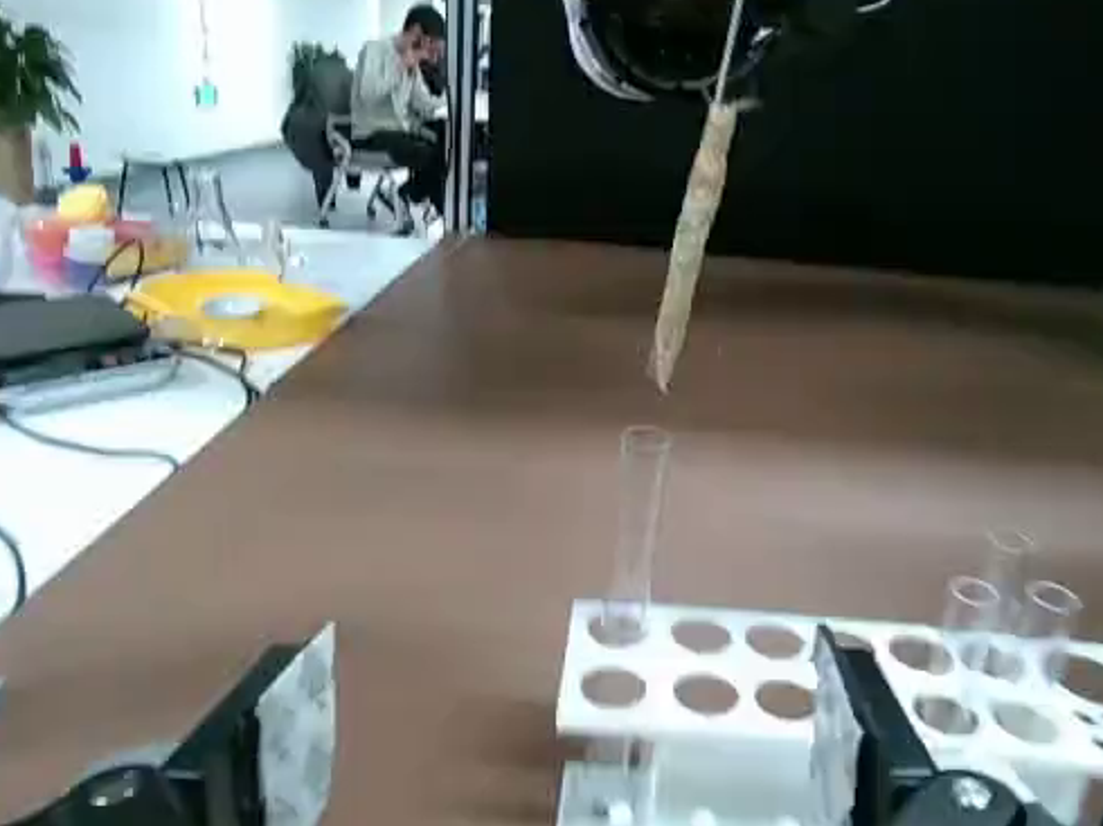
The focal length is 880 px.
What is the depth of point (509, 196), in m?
1.489
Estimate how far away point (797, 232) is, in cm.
149.3
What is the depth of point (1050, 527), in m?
0.649
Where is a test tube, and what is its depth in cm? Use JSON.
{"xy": [647, 444], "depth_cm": 32.5}
